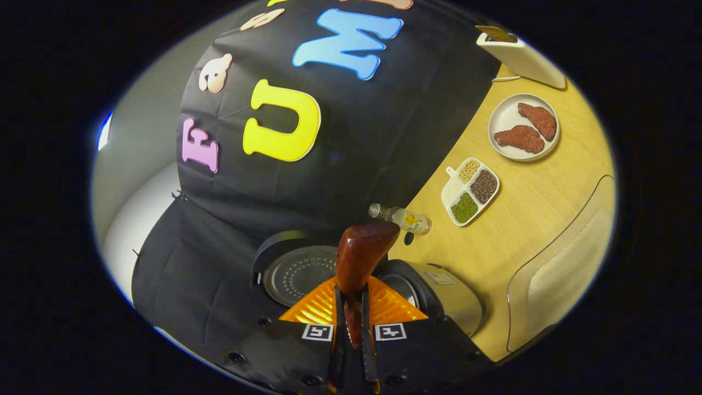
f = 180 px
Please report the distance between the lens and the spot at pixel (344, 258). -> 92 millimetres
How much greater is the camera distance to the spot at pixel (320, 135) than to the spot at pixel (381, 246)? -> 465 millimetres
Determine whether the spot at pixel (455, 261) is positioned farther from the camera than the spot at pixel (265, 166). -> no
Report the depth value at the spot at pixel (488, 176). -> 323 millimetres
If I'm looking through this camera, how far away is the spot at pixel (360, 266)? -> 94 millimetres
